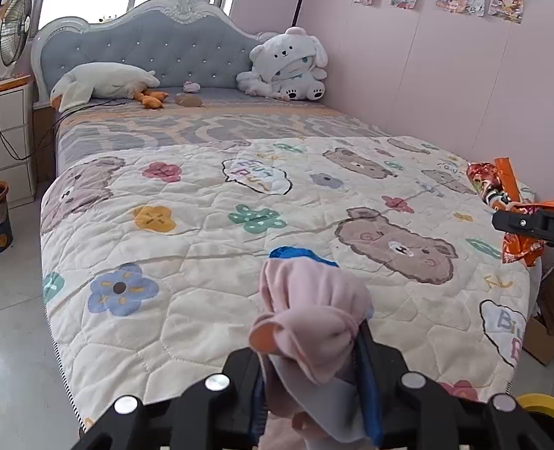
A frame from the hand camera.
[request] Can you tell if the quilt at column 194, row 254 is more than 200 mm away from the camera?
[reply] yes
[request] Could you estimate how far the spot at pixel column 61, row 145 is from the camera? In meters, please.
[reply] The camera sees the spot at pixel column 61, row 145 at a depth of 0.790 m.
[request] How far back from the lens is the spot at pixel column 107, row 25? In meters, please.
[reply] Looking through the camera, the spot at pixel column 107, row 25 is about 1.420 m away.
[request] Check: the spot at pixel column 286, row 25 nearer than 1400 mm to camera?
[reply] no
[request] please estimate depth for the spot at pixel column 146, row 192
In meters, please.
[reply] The distance between the lens and the spot at pixel column 146, row 192 is 0.488 m.
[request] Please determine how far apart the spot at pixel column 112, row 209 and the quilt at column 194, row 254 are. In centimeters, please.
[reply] The spot at pixel column 112, row 209 and the quilt at column 194, row 254 sit about 17.3 cm from each other.
